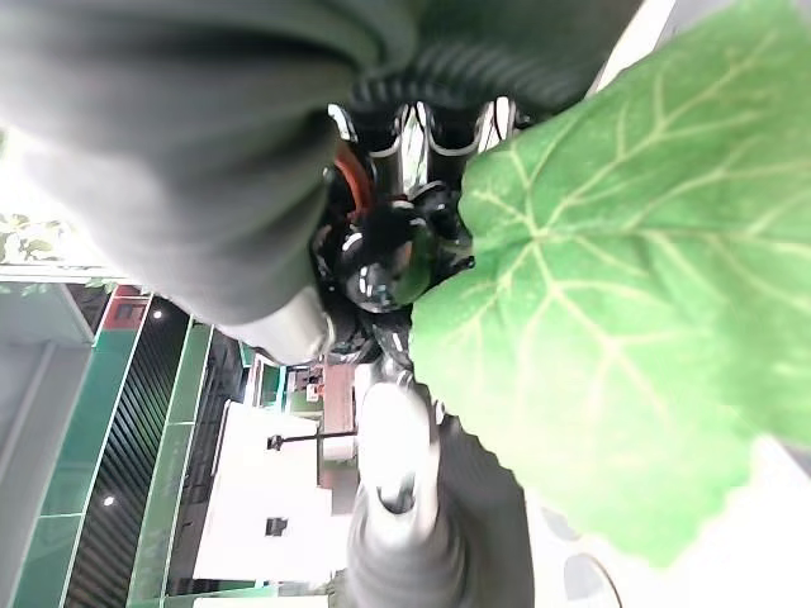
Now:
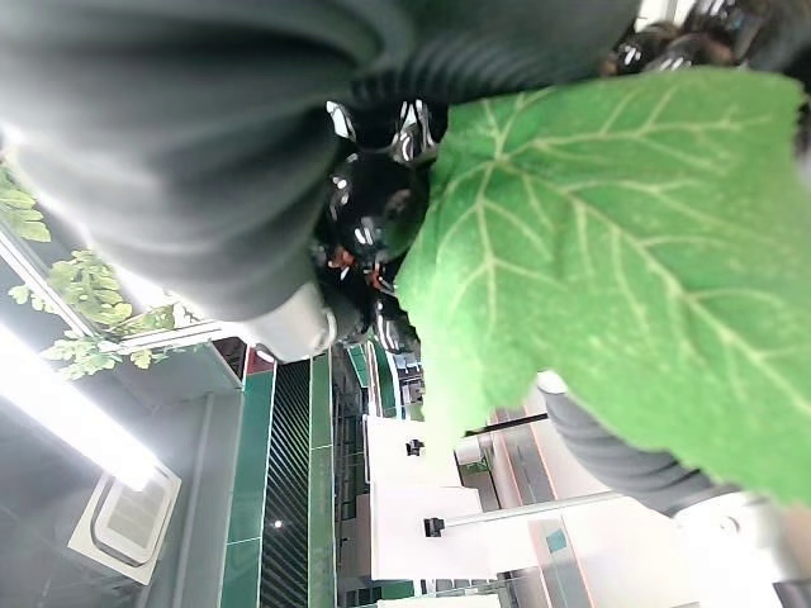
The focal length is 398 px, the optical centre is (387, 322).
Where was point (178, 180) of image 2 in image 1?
on the gripper
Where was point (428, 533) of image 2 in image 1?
[269, 532]
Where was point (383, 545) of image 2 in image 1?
[215, 540]
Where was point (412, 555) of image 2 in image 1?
[245, 552]
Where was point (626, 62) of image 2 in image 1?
hidden
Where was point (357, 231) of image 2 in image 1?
moved
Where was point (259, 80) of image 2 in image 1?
on the gripper
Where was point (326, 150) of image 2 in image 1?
on the gripper
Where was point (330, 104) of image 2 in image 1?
on the gripper
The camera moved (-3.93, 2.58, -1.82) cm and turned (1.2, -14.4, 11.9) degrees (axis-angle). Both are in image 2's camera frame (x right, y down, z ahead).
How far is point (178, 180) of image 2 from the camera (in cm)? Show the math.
Same point in image 1: it moves with the camera, so can't triangulate
Estimated depth ≈ 5.2 cm
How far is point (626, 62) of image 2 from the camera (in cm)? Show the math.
Same point in image 1: hidden, so can't triangulate
Estimated depth ≈ 14.6 cm
